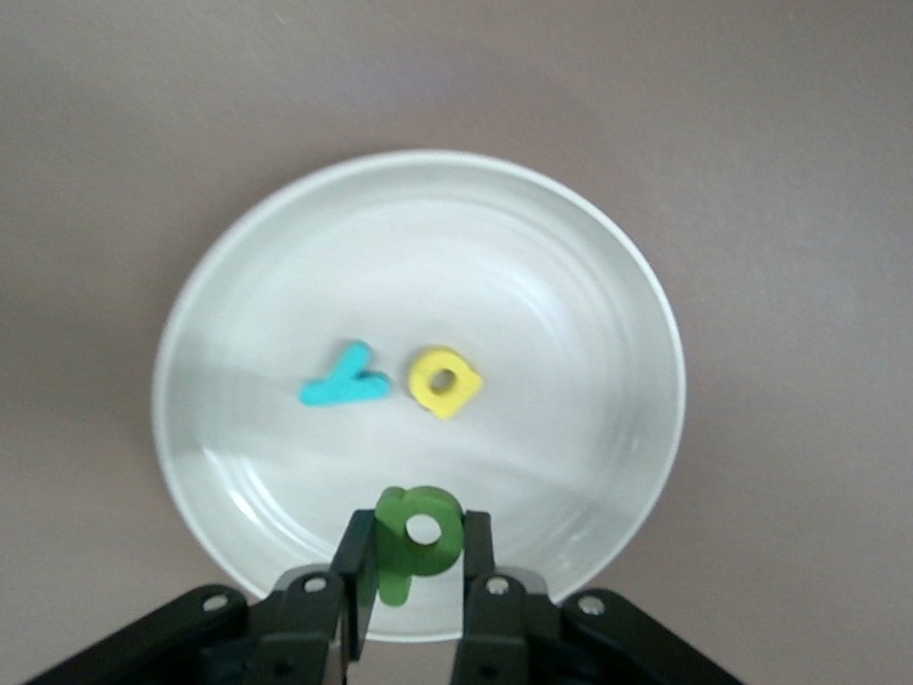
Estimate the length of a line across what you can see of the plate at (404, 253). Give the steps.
True size ~ 19.3 cm
Edge pixels: (156, 371), (684, 376)
Apparent size = sqrt((684 - 156)**2 + (376 - 371)**2) = 528 px
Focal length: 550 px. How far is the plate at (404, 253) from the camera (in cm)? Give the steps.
Distance from the camera = focal length * true size / apparent size = 550 * 19.3 / 528 = 20.1 cm
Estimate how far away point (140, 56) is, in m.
0.186
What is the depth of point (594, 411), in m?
0.235
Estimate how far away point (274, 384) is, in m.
0.216
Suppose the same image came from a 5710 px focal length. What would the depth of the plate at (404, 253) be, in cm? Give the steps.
Distance from the camera = focal length * true size / apparent size = 5710 * 19.3 / 528 = 208.7 cm
